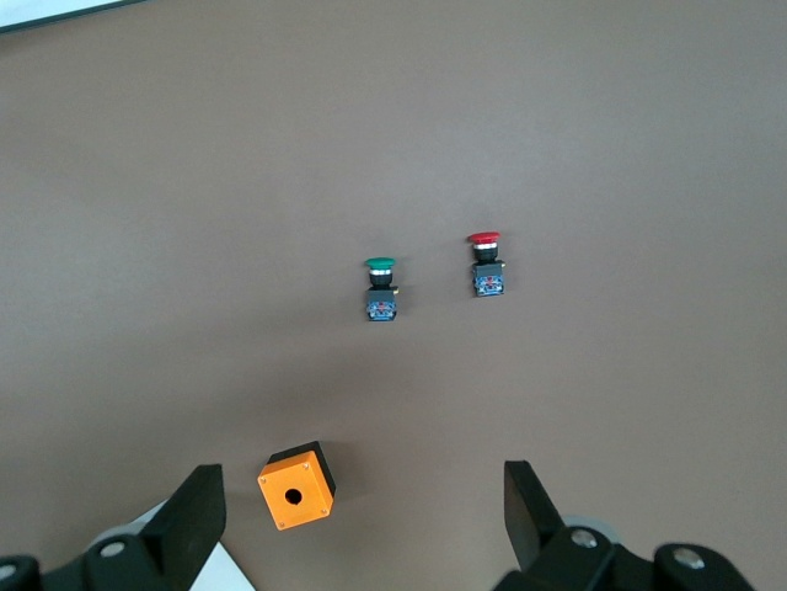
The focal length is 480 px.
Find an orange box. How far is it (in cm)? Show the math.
Pixel: (296, 480)
Endpoints: (286, 451), (309, 521)
Span in pixels = sqrt((309 - 286)**2 + (521 - 451)**2) = 74 px
Actual span ~ 9.6 cm
Distance from the camera = focal length * actual span / span in pixels = 480 * 9.6 / 74 = 62.3 cm
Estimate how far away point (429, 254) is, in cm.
62.1
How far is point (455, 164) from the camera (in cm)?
60.2
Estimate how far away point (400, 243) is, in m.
0.62
